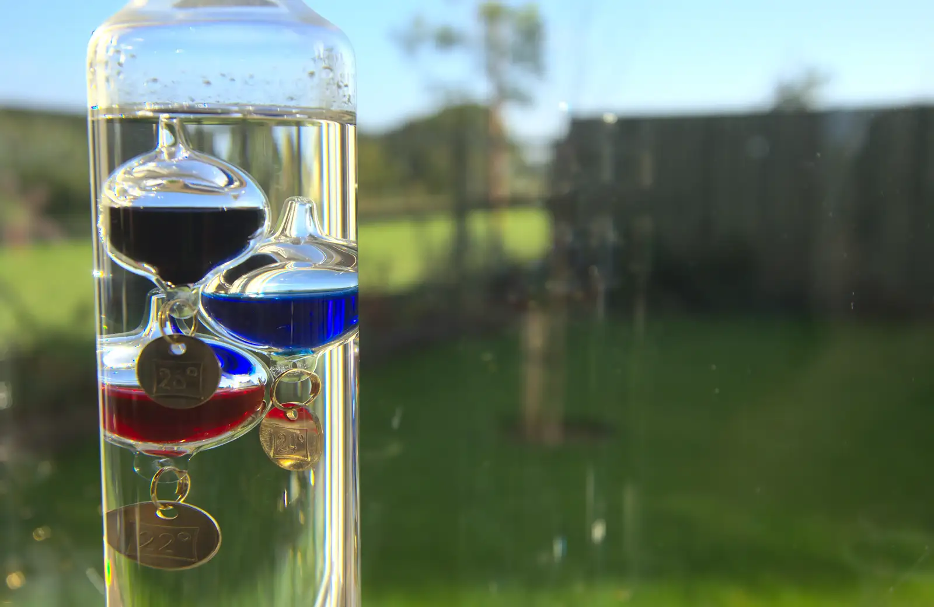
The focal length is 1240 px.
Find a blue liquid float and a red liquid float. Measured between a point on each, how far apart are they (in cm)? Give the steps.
Blue liquid float: at (287, 290), depth ≈ 18.2 cm
Red liquid float: at (177, 423), depth ≈ 18.3 cm
Gap in the image plane ≈ 2.5 cm
Depth gap = 18.3 - 18.2 = 0.1 cm
Total distance = sqrt(gap in the image plane^2 + depth gap^2) = sqrt(2.5^2 + 0.1^2) = 2.5 cm
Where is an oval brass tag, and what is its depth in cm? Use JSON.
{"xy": [163, 535], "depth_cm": 18.9}
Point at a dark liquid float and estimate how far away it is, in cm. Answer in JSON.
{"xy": [185, 238], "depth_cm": 17.9}
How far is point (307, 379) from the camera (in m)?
0.196
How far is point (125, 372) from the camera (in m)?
0.184
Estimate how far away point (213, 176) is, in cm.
18.0
